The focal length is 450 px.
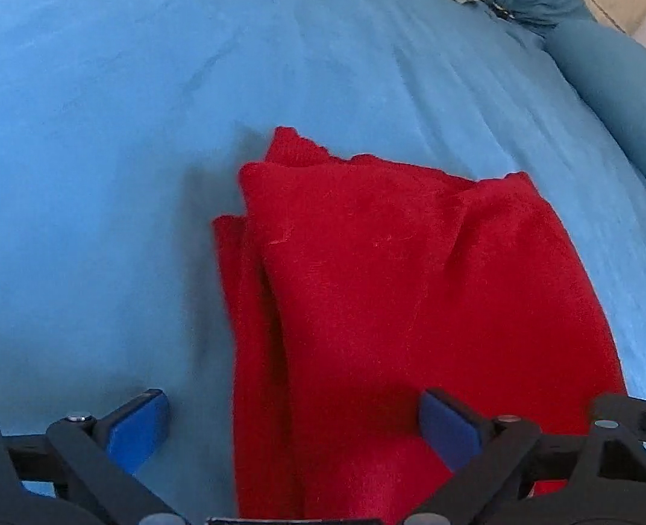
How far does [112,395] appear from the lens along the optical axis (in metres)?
0.122

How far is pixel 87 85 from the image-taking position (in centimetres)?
19.7

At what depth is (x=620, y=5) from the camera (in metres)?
1.173

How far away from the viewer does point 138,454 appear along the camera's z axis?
106 millimetres

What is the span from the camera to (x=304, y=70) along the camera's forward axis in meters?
0.301

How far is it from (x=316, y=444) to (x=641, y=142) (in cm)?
89.8

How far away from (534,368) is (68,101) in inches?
9.87

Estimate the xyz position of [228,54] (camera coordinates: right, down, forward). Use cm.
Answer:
(-6.1, -14.1, 27.3)

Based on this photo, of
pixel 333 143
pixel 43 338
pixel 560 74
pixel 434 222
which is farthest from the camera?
pixel 560 74

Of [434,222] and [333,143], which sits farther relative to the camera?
[333,143]

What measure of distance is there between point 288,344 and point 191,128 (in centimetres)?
12.7

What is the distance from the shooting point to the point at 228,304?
16.1 centimetres

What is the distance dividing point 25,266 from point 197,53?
190 millimetres

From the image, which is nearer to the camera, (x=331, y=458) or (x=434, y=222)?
(x=331, y=458)

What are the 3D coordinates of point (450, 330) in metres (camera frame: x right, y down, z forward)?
(0.052, 0.027, 0.175)

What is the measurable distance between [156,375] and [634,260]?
19.59 inches

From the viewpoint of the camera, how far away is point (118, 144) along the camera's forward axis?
7.20 inches

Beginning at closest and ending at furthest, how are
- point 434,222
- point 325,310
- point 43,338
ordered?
point 43,338 → point 325,310 → point 434,222

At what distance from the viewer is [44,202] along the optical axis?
0.149 meters

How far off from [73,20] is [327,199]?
8.45 inches

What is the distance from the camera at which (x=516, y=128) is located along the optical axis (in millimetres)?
456

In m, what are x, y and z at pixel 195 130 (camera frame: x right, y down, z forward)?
(-0.063, -0.067, 0.211)

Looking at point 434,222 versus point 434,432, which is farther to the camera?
point 434,222
